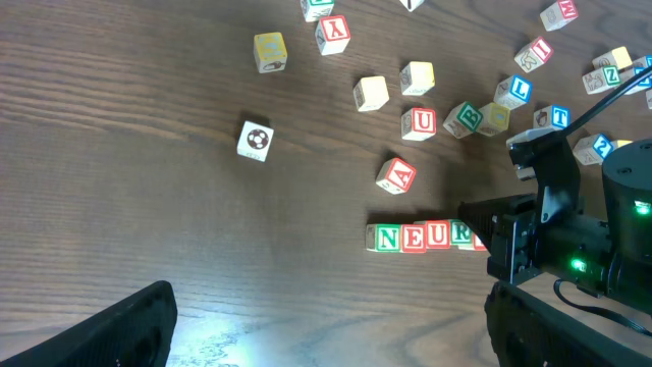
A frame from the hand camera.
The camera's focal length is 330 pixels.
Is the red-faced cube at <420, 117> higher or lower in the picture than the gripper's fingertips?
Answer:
Higher
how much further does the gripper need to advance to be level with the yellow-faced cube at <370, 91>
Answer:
Around 31.5 cm
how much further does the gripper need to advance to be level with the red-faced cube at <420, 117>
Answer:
Around 31.4 cm
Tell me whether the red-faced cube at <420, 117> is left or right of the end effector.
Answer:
Right
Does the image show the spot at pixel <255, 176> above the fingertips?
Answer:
Yes
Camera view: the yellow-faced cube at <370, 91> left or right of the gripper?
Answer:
Right
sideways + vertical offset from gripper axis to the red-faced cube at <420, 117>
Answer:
Right 10.8 cm, then down 2.9 cm
